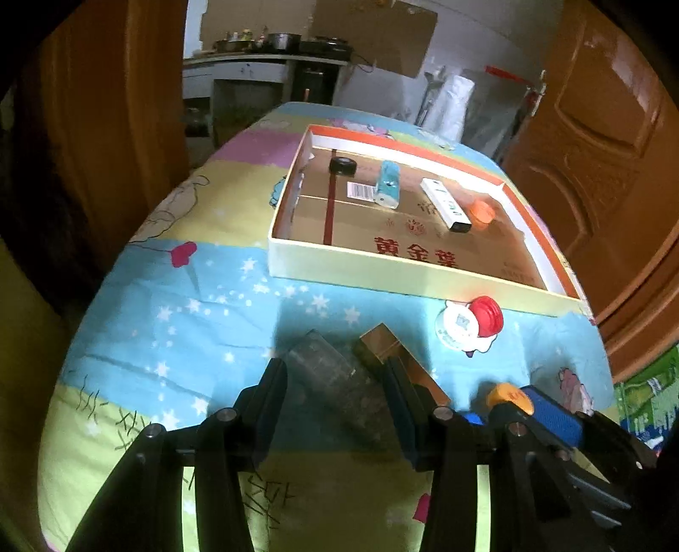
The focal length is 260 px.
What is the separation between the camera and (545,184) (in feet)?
1.988

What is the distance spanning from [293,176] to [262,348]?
147mm

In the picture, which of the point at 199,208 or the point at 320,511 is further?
the point at 199,208

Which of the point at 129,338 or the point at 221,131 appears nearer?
the point at 129,338

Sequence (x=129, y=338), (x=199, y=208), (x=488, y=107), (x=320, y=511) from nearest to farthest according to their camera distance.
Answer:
(x=320, y=511), (x=129, y=338), (x=199, y=208), (x=488, y=107)

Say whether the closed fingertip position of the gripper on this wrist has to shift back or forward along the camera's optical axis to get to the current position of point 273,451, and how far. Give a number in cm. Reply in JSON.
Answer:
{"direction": "back", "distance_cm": 2.4}

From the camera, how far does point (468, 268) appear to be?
210mm

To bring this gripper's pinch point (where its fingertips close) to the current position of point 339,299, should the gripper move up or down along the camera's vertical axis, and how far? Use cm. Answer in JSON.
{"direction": "up", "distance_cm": 3.3}

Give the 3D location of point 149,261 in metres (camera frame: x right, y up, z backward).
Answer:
(-0.135, 0.025, -0.151)

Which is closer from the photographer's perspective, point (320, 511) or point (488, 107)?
point (320, 511)

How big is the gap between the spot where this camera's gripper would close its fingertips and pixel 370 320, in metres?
0.042

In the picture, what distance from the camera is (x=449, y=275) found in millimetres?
158

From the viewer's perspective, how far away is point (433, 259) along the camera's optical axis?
205 mm

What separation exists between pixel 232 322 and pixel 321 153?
0.249 meters

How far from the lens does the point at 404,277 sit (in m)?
0.162

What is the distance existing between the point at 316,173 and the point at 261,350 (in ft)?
0.615

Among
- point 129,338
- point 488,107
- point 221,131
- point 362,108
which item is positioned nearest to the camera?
point 129,338

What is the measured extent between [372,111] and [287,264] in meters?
2.059

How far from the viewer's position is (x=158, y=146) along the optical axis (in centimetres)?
16.3

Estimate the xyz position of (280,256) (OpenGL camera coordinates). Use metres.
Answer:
(-0.033, 0.023, -0.149)

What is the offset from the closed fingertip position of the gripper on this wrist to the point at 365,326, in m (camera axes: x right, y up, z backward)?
(0.018, 0.017, -0.027)

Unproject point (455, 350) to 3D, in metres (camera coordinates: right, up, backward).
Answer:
(0.080, -0.036, -0.159)

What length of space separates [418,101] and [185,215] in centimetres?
211.5

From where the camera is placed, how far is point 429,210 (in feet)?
0.793

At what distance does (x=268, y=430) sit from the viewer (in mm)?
81

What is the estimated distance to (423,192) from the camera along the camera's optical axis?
0.263m

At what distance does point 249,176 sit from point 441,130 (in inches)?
53.81
